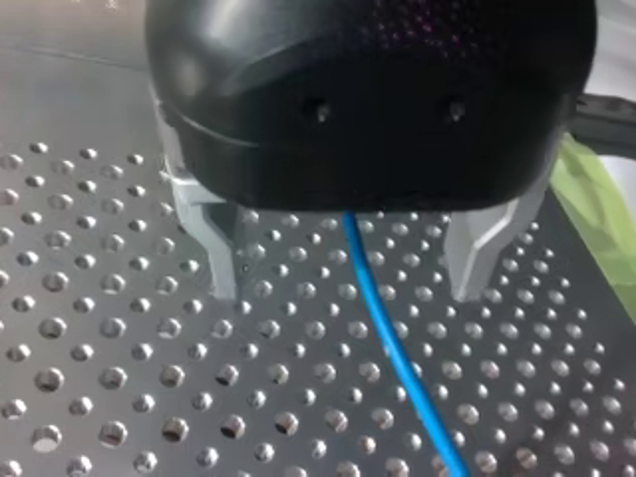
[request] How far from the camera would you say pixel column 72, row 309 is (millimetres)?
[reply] roughly 218 mm
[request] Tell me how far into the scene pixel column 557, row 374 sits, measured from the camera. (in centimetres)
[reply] roughly 28.1 cm
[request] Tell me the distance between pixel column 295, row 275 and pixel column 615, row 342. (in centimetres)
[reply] roughly 17.0 cm
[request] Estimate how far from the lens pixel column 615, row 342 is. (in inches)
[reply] roughly 12.2 in
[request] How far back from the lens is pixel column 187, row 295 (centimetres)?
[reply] roughly 23.8 cm
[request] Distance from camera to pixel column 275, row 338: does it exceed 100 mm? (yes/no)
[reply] yes
